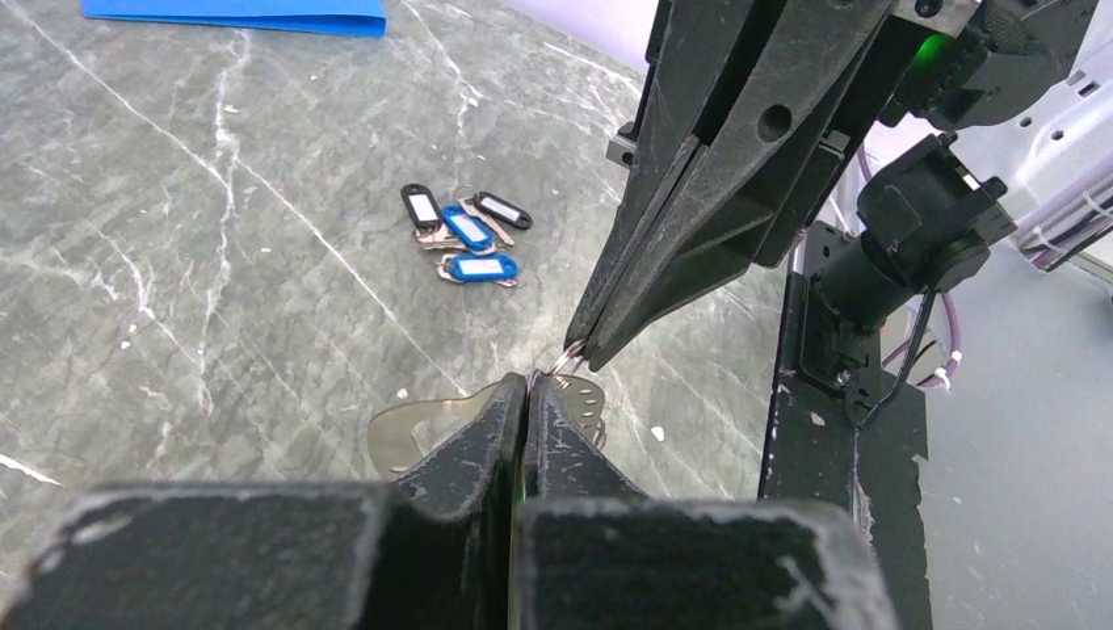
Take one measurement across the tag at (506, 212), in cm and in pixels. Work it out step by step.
Actual size ≈ 4.6 cm
Endpoints: (475, 197), (530, 224)
Size in the image = √((530 - 475)² + (224 - 197)²) = 61 px
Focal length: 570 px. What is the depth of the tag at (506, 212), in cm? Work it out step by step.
Depth = focal length × actual size / size in the image = 570 × 4.6 / 61 = 43.0 cm
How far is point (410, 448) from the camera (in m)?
0.308
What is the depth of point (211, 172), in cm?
37.7
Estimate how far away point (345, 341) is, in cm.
33.3
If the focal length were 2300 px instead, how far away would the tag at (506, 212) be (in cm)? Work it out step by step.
Depth = focal length × actual size / size in the image = 2300 × 4.6 / 61 = 173.4 cm
